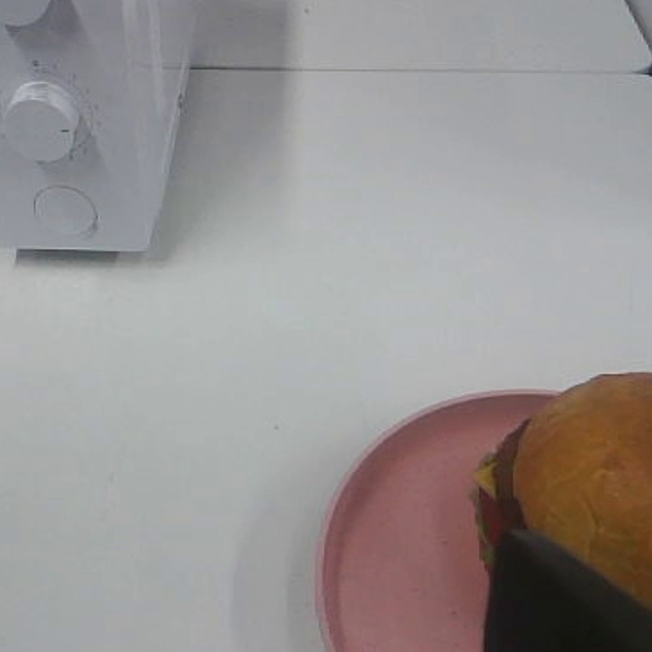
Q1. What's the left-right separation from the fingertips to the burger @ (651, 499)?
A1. right by 145 mm

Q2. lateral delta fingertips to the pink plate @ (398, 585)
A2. right by 78 mm

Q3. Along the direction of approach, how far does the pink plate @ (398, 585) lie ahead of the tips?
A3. 209 mm

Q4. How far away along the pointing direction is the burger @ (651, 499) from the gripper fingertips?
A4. 155 mm

